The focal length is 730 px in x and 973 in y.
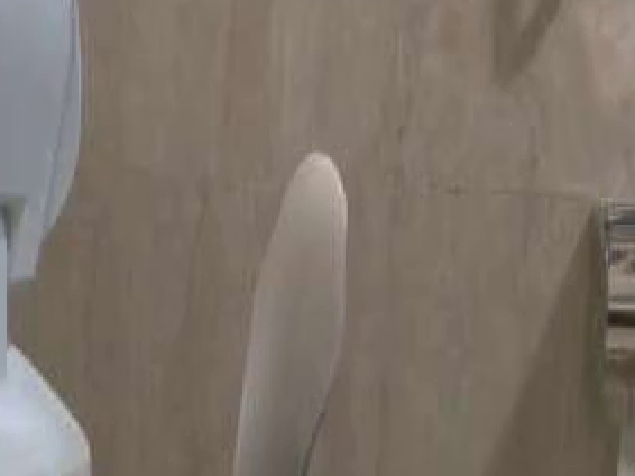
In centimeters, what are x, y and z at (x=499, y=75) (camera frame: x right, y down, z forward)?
(16.5, -11.1, 70.6)

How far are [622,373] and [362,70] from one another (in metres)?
0.315

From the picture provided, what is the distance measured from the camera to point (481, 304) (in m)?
0.715

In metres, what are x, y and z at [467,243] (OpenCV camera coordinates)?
(0.141, 0.005, 0.716)

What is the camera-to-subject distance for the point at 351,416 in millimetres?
754

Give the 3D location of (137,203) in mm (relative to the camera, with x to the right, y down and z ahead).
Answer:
(-201, -29, 800)

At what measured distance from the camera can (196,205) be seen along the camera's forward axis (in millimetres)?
782

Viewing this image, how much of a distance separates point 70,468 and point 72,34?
20.8 cm

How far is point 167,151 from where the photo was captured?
78.8 cm

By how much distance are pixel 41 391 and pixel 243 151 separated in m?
0.349

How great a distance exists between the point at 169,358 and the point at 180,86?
0.734 feet

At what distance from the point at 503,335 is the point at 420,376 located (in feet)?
0.274

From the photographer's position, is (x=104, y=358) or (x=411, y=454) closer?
(x=411, y=454)

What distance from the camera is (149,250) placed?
800 millimetres

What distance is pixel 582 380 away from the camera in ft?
2.277

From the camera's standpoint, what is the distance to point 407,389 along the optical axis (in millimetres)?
736

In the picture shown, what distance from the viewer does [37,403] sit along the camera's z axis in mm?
454

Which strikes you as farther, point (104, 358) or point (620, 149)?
point (104, 358)

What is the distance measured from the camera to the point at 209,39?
2.535 feet

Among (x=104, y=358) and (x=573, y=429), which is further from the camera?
(x=104, y=358)

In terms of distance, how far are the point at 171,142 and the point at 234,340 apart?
175mm
